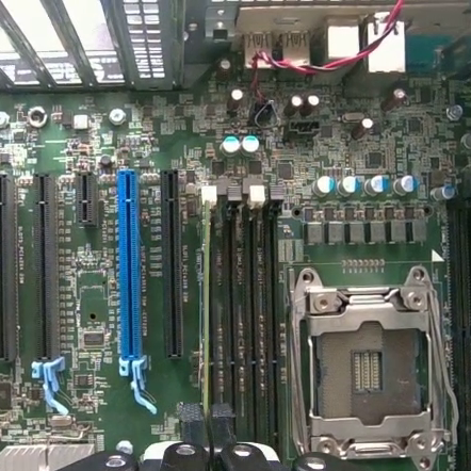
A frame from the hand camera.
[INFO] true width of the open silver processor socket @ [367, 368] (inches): 3.0
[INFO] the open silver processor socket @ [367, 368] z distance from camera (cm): 20.7
